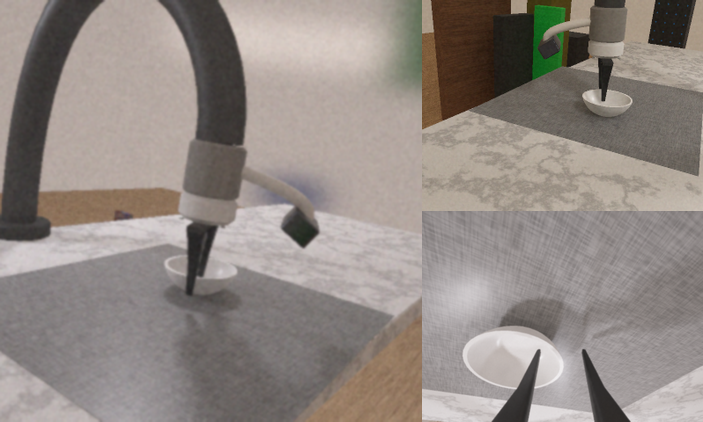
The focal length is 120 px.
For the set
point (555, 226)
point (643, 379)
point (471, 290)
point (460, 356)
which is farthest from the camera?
point (643, 379)

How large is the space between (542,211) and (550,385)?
0.197m

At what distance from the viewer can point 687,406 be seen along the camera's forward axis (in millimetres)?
243

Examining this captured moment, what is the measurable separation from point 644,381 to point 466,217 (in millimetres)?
264

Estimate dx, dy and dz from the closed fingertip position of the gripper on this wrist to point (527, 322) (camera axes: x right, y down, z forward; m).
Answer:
(-0.032, -0.028, -0.004)

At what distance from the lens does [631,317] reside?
4.31 inches

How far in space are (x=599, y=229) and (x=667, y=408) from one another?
14.29 inches

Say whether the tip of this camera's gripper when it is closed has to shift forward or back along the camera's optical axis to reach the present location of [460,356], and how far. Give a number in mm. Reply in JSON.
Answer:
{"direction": "forward", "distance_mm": 21}

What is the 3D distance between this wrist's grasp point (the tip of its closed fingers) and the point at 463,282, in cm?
9.8

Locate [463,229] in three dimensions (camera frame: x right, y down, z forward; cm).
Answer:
(-5.9, -5.2, 6.9)

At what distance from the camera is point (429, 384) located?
0.546ft

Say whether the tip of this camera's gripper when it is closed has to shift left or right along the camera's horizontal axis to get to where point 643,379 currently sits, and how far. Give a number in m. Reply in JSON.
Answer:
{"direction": "right", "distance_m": 0.124}

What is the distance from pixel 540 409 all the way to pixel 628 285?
27.3cm

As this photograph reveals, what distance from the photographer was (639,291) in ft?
0.311

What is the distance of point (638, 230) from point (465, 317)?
0.487 ft

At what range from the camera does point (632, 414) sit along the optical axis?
0.263 metres

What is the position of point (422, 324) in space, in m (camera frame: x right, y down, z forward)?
(-0.130, 0.007, 0.107)

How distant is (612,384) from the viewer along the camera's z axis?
0.181m

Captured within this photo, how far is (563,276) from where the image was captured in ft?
0.283

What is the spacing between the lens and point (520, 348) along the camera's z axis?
12.3 centimetres

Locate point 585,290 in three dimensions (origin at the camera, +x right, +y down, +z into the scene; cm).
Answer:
(1.8, -2.1, 9.3)

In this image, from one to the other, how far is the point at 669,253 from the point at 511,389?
0.792 feet

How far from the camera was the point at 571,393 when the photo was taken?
0.195 metres

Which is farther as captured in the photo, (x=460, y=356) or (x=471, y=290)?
(x=460, y=356)

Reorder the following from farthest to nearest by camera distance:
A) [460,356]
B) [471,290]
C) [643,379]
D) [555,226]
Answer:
[643,379] → [460,356] → [471,290] → [555,226]

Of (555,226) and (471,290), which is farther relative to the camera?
(471,290)

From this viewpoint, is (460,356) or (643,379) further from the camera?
(643,379)
